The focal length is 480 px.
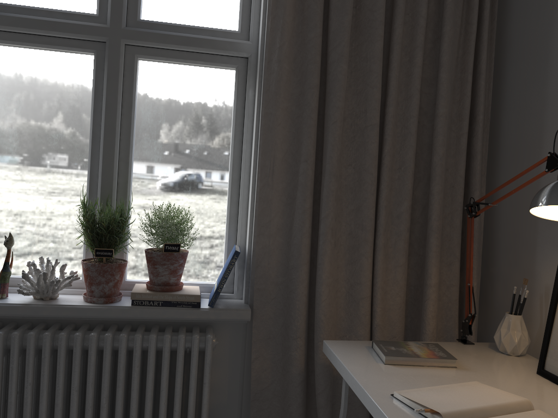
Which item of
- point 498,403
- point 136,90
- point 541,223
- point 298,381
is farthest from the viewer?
point 136,90

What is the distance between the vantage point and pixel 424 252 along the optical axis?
70.2 inches

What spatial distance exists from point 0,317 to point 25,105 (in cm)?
75

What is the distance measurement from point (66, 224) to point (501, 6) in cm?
184

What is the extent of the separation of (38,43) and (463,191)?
163 centimetres

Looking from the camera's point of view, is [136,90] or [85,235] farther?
[136,90]

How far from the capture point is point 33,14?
1.73 metres

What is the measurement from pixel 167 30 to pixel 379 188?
0.98 metres

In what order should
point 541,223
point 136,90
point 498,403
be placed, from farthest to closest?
point 136,90 → point 541,223 → point 498,403

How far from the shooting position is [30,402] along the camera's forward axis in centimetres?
156

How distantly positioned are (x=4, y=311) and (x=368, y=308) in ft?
3.98

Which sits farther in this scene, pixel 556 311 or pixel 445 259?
pixel 445 259

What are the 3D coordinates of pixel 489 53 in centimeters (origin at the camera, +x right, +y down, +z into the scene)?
(78, -57, 178)

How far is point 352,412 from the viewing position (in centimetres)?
170

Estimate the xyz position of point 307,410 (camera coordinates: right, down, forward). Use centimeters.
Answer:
(10, 72, 172)

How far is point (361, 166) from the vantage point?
171cm

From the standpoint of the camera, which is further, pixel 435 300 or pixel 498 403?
pixel 435 300

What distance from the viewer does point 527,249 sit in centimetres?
162

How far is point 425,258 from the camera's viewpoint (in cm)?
172

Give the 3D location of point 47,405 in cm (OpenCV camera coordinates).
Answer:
(-75, 65, 157)

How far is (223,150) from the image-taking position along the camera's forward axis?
1.88m

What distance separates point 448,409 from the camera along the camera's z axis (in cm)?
101

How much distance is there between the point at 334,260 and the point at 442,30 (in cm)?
91
